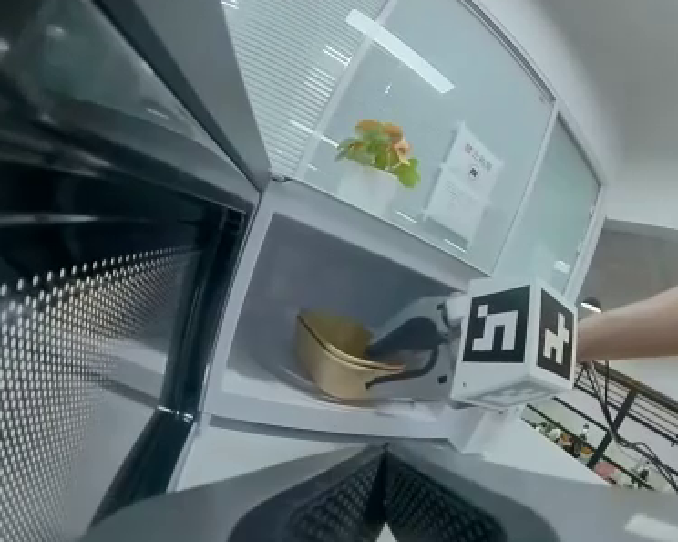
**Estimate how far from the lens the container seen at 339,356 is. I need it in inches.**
roughly 11.3 in

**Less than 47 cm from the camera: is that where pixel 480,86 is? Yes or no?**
no

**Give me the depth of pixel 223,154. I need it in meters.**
roughly 0.092 m

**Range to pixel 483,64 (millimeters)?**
roughly 1102 mm

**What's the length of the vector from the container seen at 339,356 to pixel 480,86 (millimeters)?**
roughly 1456 mm

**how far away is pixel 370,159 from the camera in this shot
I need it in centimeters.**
roughly 33.0 cm

